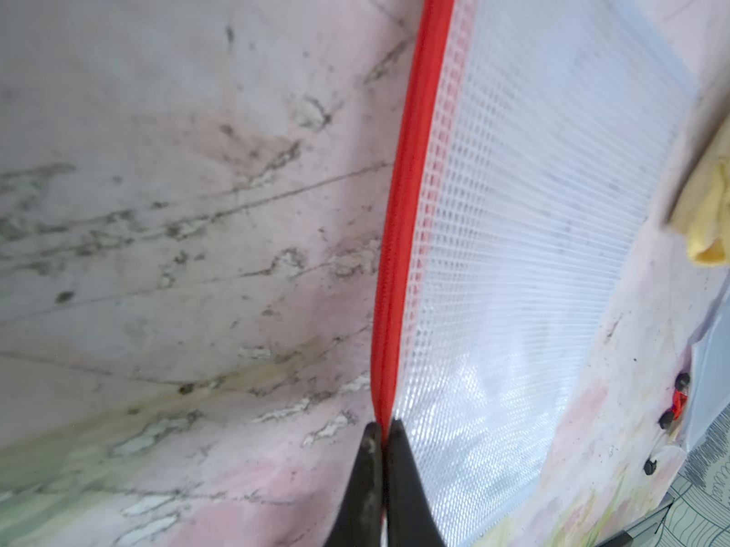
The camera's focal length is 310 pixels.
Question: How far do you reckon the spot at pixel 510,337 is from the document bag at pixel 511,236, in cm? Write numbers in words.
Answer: four centimetres

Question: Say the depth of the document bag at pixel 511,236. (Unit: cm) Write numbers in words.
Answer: eleven centimetres

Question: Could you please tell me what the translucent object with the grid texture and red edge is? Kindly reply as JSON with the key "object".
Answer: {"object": "mesh zip pouch"}

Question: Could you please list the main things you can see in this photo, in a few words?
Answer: Mesh zip pouch, gripper tips, yellow item, black-and-red items, marbled surface

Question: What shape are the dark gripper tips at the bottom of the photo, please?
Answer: They are narrow and taper to points.

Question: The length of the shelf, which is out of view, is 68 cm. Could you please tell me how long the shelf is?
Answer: The shelf is 68 cm long.

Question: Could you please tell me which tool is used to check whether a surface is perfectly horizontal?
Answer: A spirit level

